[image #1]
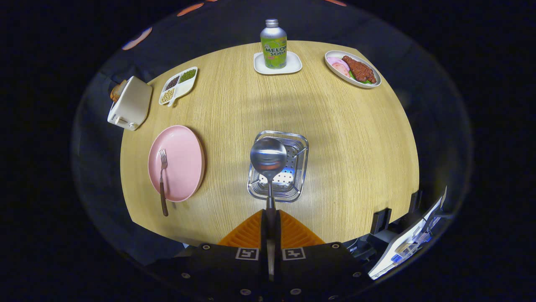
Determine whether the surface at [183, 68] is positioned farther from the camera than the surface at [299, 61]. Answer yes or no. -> yes
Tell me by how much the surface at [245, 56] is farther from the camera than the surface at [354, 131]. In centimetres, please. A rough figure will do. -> 7 centimetres
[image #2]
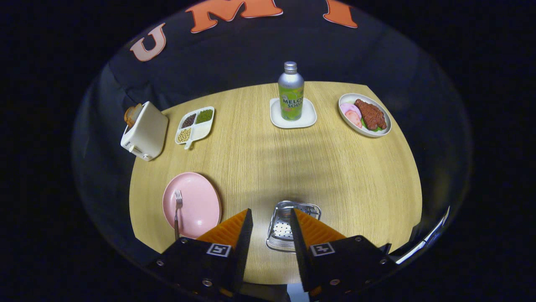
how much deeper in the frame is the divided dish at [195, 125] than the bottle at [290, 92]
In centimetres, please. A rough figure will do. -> 14 centimetres
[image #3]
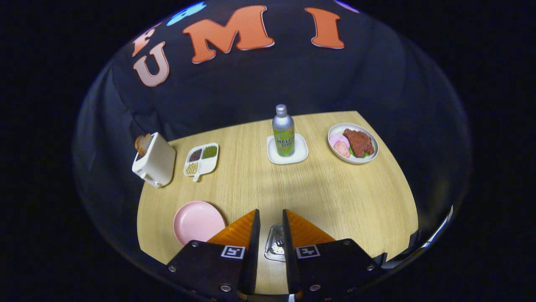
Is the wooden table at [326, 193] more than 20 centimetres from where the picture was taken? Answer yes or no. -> yes
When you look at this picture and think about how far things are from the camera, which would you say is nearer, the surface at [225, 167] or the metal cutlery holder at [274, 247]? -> the metal cutlery holder at [274, 247]
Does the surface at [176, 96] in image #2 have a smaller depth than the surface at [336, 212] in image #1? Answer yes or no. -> no
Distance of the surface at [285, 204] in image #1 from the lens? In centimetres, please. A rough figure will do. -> 26 centimetres
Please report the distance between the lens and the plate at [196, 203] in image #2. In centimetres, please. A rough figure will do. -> 30 centimetres
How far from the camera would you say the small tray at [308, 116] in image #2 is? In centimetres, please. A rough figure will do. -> 38 centimetres
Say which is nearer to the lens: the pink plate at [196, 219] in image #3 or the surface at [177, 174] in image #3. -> the pink plate at [196, 219] in image #3
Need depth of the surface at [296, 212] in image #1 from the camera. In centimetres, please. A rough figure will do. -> 26 centimetres
